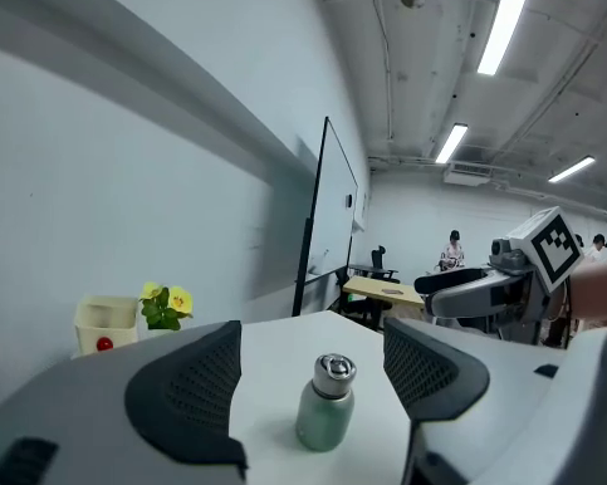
(1) How far away does the spot at pixel [391, 108] sit from the point where this was shot (feet)?
Solution: 7.7
(2) Which is nearer to us in this shot, the spot at pixel [289, 72] or the spot at pixel [401, 174]?
Solution: spot at pixel [289, 72]
(3) The spot at pixel [481, 185] — depth (feet)?
Solution: 11.7
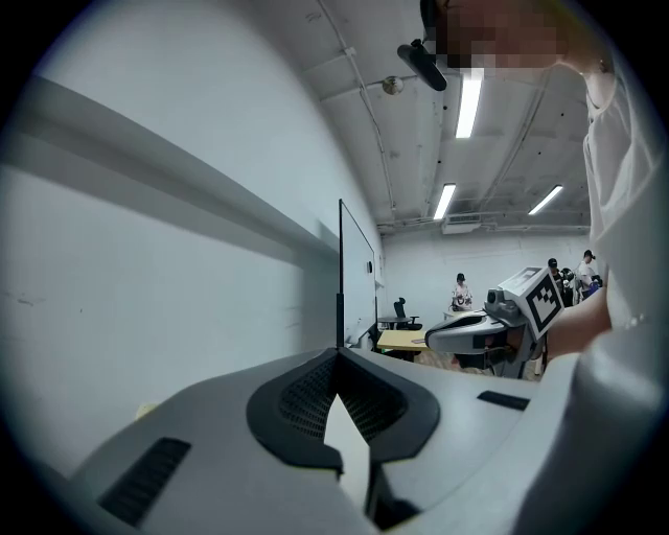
(4) How far away does the spot at pixel [437, 177] sit from the point where this was shot (feet)?
Solution: 8.7
(5) Which is nearer to us in this shot, the spot at pixel [466, 347] or the spot at pixel [367, 294]?
Solution: spot at pixel [466, 347]
(6) The spot at pixel [344, 228] — depth (feet)?
Solution: 3.1
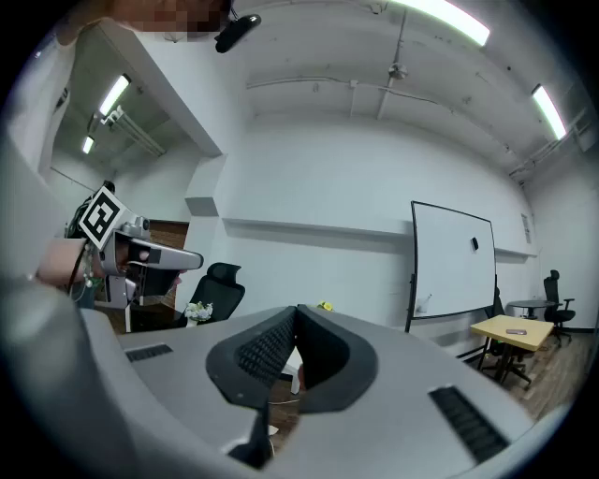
(7) How far away does the spot at pixel [264, 292] sit from the point where this was shot (feet)?
Solution: 4.0
(8) Which is nearer to us in this shot, the spot at pixel [177, 163] or the spot at pixel [406, 143]?
Solution: spot at pixel [406, 143]
(9) The spot at pixel [363, 171] — depth (feet)?
Solution: 4.1
